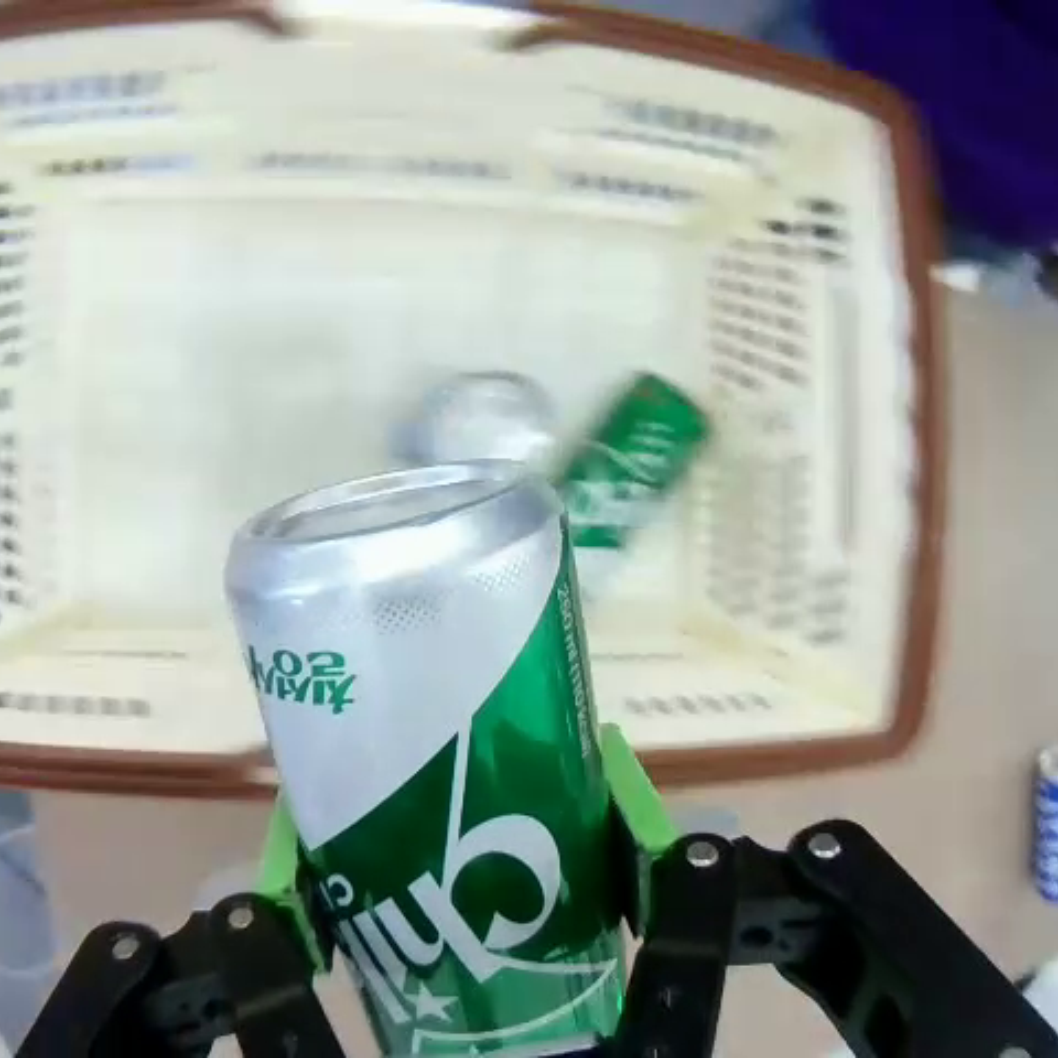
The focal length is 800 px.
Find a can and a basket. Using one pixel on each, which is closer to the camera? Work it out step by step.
Can: pixel (406, 600), depth ≈ 9.5 cm
Basket: pixel (162, 254), depth ≈ 39.9 cm
Compare the depths: 9.5 < 39.9
Closer to the camera: can
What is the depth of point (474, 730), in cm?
9.9
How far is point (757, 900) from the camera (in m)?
0.093
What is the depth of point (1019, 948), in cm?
52.0
